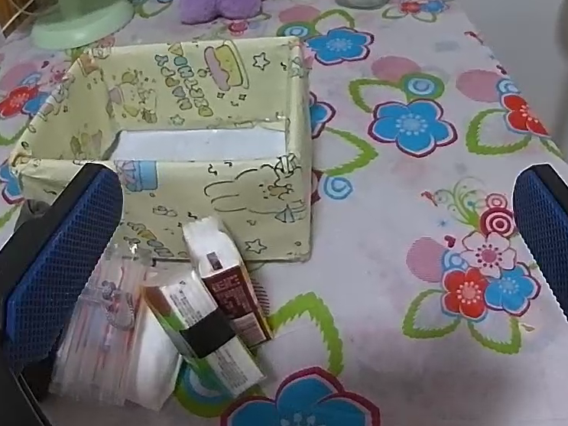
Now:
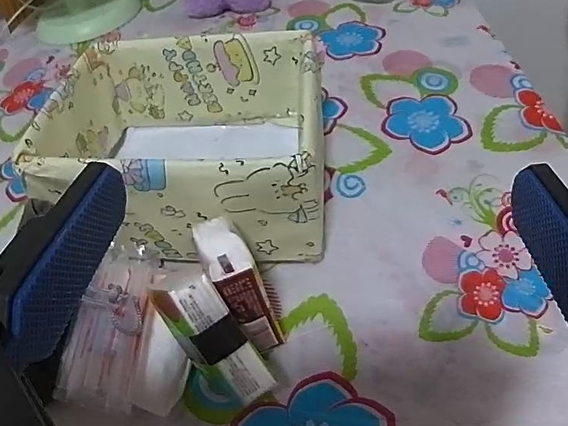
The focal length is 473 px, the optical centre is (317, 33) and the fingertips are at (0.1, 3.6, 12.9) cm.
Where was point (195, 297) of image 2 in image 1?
[186, 293]
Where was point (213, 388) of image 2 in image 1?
[203, 382]
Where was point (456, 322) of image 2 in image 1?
[439, 319]
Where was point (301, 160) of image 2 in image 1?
[287, 162]
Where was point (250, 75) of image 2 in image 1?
[240, 80]
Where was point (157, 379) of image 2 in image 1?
[150, 374]
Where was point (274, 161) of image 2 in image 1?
[261, 163]
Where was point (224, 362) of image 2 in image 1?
[213, 356]
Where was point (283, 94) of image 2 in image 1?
[272, 98]
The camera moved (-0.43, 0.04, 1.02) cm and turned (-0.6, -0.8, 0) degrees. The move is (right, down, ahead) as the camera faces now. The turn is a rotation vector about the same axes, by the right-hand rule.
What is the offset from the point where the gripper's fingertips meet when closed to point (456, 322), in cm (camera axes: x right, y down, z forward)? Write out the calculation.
Match in image 1: (439, 319)
Lens distortion: too large to triangulate
Depth ≈ 23.9 cm
Right of the camera ≈ 8.4 cm
Down from the camera ≈ 17.5 cm
From the fingertips = (right, down, depth) − fingertips = (8.4, 17.5, 23.9) − (0.1, 3.6, 12.9) = (8.3, 13.9, 11.0) cm
Between the fingers? no
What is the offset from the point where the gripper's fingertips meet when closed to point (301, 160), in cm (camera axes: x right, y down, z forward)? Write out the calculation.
Match in image 1: (287, 162)
Lens distortion: small
Corrected for the turn = (287, 162) rotated by (0.6, 0.8, 0) degrees = (294, 157)
Parallax in x = 294 − 301 = -7 px, too small to triangulate
Depth ≈ 24.6 cm
Right of the camera ≈ -0.8 cm
Down from the camera ≈ 6.8 cm
From the fingertips = (right, down, depth) − fingertips = (-0.8, 6.8, 24.6) − (0.1, 3.6, 12.9) = (-0.9, 3.2, 11.7) cm
Between the fingers? no
